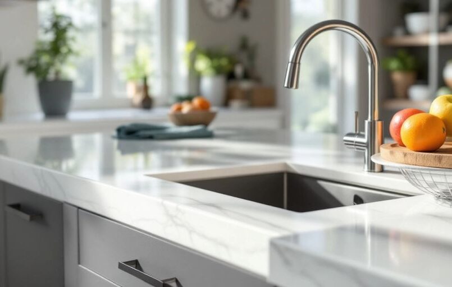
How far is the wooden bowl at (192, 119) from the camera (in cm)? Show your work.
Opposite edges: (168, 115), (216, 115)
Physical size: about 18.4 cm
Size in pixels = 216 - 168 = 48 px
Focal length: about 660 px
Depth = focal length * physical size / size in pixels = 660 * 18.4 / 48 = 253.0 cm
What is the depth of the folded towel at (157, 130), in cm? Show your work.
Opposite edges: (115, 131), (212, 131)
Physical size: about 33.6 cm
Size in pixels = 212 - 115 = 97 px
Depth = focal length * physical size / size in pixels = 660 * 33.6 / 97 = 228.6 cm
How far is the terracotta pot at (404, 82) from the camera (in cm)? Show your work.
Opposite edges: (402, 70), (402, 98)
Physical size: about 22.0 cm
Size in pixels = 98 - 70 = 28 px
Depth = focal length * physical size / size in pixels = 660 * 22.0 / 28 = 518.6 cm
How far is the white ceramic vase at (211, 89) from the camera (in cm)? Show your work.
Opposite edges: (214, 75), (214, 106)
Physical size: about 23.5 cm
Size in pixels = 106 - 75 = 31 px
Depth = focal length * physical size / size in pixels = 660 * 23.5 / 31 = 500.3 cm
